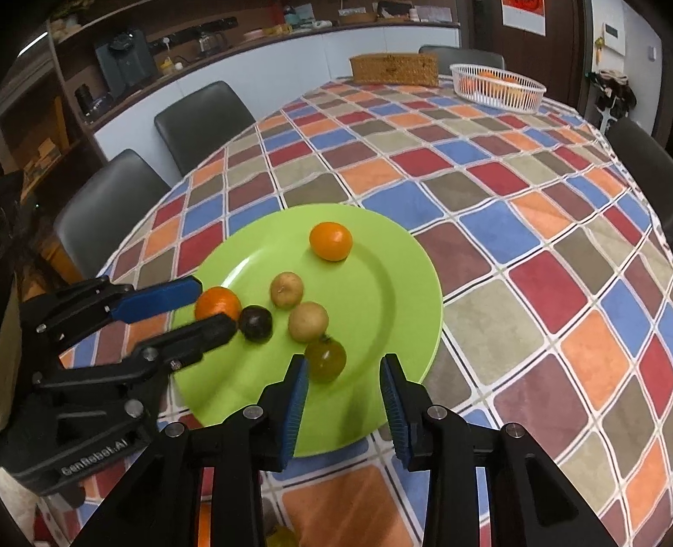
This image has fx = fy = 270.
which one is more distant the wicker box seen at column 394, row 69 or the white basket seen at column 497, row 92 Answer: wicker box
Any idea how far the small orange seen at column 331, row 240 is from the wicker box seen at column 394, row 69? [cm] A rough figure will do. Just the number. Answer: 69
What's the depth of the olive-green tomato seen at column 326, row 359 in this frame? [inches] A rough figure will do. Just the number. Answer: 6
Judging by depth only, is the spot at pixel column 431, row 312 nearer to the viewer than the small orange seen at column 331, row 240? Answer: yes
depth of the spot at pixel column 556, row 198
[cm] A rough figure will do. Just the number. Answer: 24
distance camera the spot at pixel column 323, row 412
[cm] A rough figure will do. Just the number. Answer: 15
